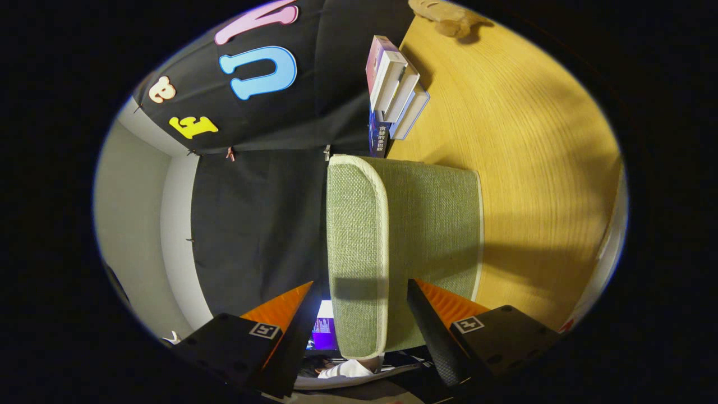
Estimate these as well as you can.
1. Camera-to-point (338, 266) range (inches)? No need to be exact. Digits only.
6
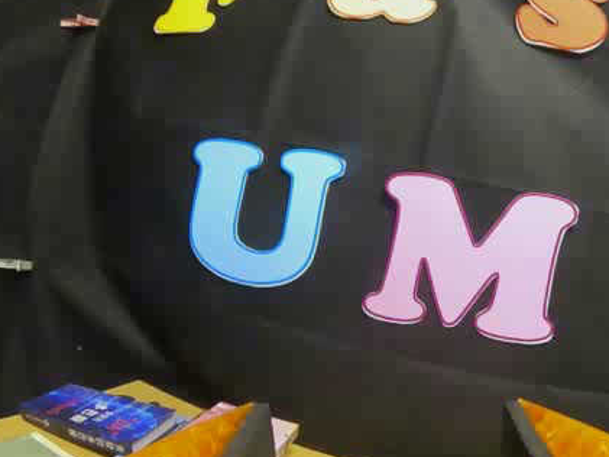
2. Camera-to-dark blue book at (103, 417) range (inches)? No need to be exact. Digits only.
28
